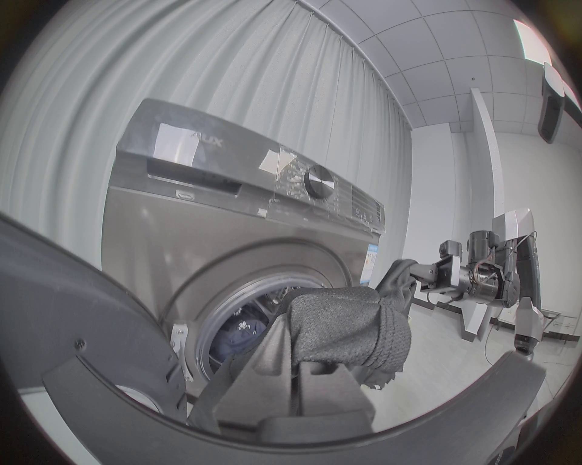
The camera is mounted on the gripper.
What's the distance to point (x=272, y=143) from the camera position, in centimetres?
22 cm

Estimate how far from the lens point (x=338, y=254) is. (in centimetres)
33 cm

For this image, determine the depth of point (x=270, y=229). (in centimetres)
23 cm

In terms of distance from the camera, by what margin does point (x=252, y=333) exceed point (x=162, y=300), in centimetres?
30 cm

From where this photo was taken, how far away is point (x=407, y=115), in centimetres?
186 cm

